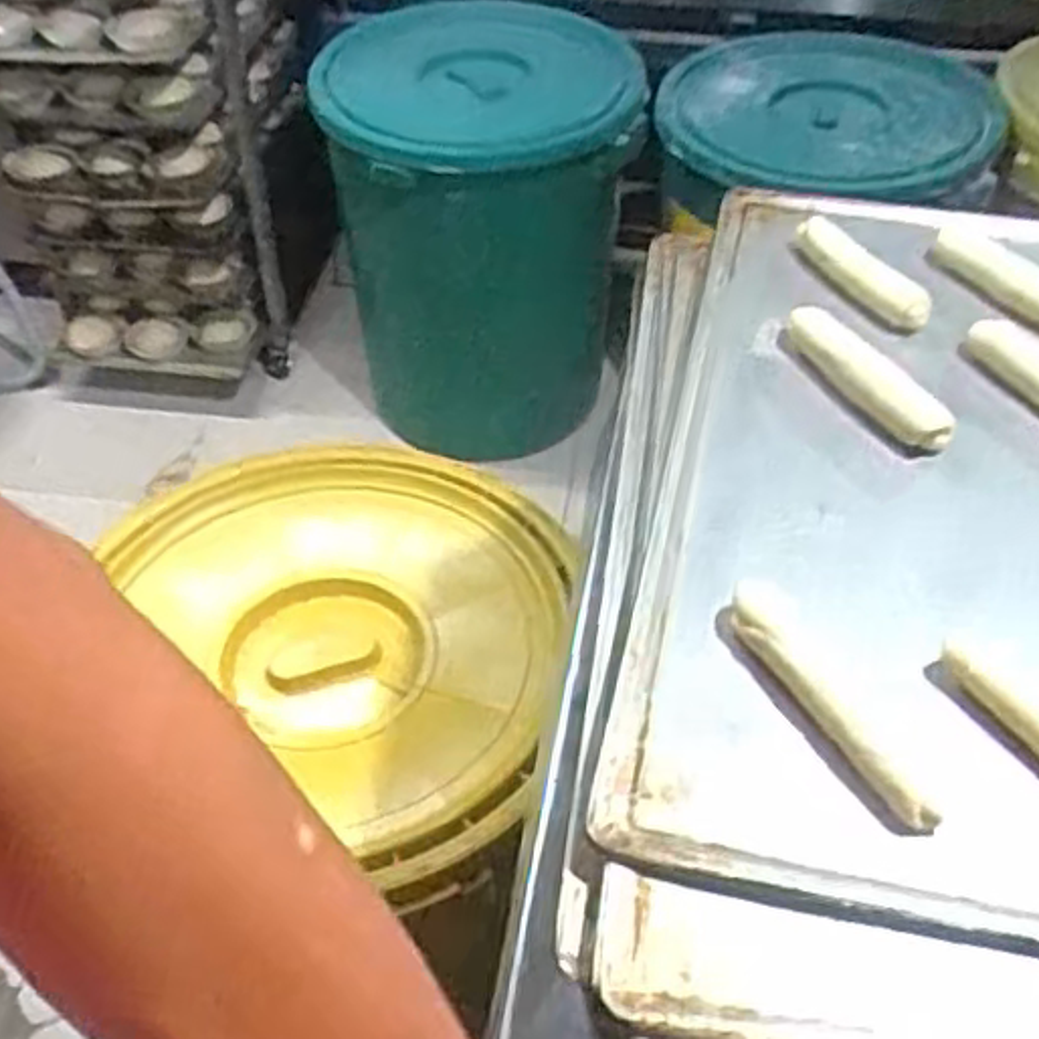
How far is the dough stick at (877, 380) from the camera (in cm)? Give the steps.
Edges: (787, 315), (946, 445)
Actual span ≈ 10.0 cm
Span in the image = sqrt((946 - 787)^2 + (445 - 315)^2) = 205 px
Focal length ≈ 1190 px
Depth = focal length * actual span / span in the image = 1190 * 10.0 / 205 = 58.0 cm
